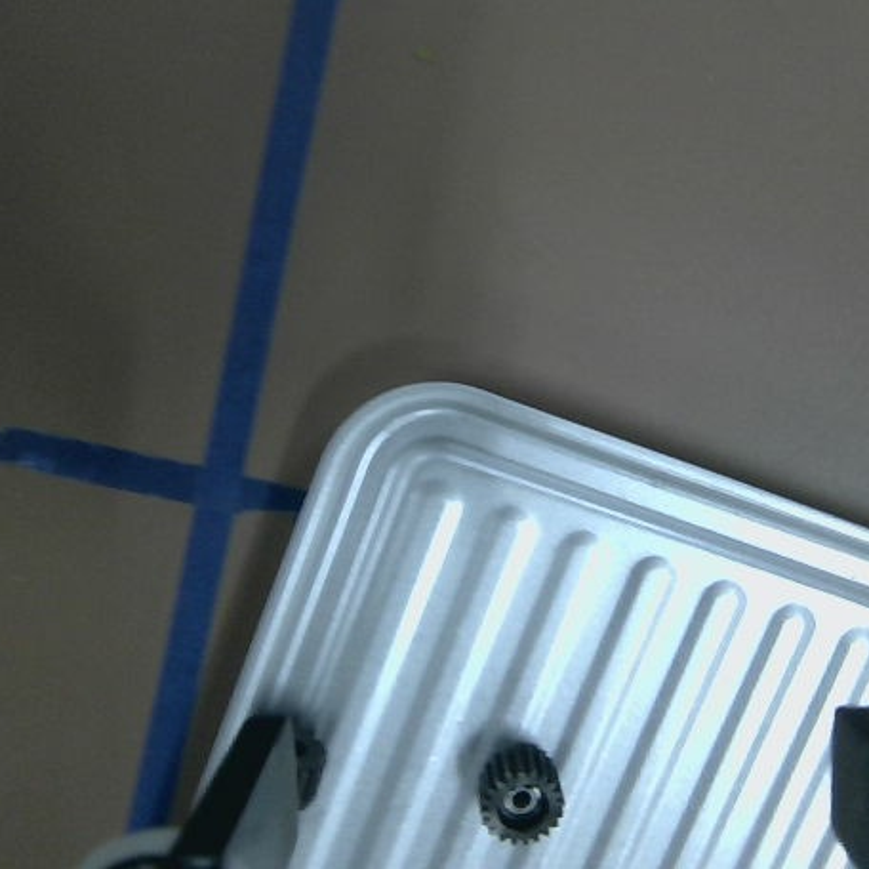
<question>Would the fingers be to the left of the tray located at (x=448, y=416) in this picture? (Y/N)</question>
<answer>N.</answer>
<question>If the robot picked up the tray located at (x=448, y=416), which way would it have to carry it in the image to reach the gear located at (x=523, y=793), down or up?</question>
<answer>Down.</answer>
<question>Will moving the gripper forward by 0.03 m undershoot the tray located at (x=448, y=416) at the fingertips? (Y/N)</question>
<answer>Y.</answer>
